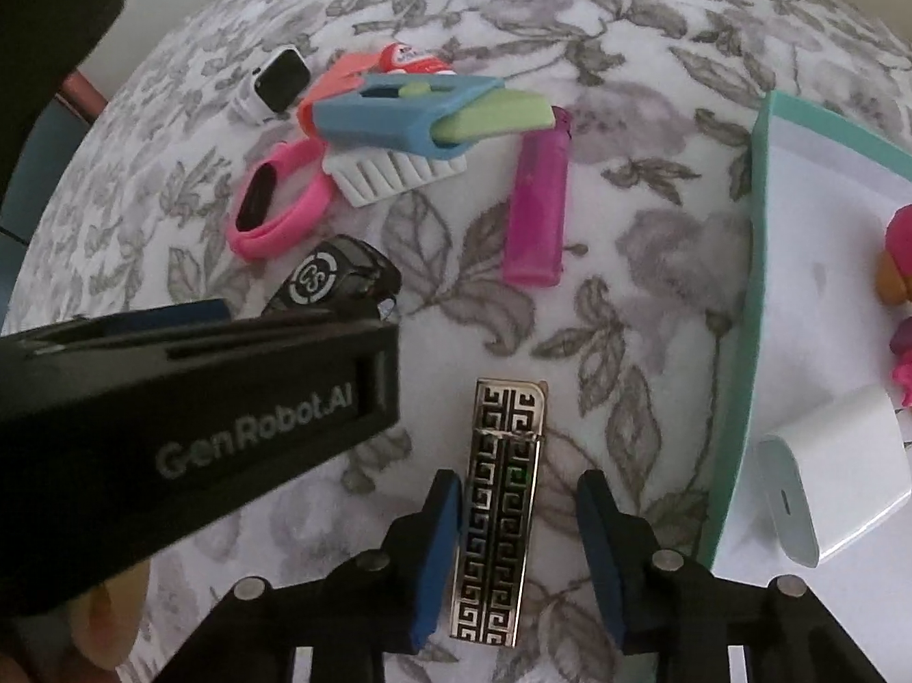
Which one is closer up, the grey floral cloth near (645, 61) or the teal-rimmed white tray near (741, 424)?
The teal-rimmed white tray
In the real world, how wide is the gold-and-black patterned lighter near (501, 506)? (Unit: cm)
Roughly 1.8 centimetres
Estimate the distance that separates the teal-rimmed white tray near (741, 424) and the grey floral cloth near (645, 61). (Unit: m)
Roughly 0.176 metres
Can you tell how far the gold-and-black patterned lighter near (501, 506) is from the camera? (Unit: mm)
Roughly 114 millimetres
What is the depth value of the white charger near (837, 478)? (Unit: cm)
Roughly 8.5 centimetres
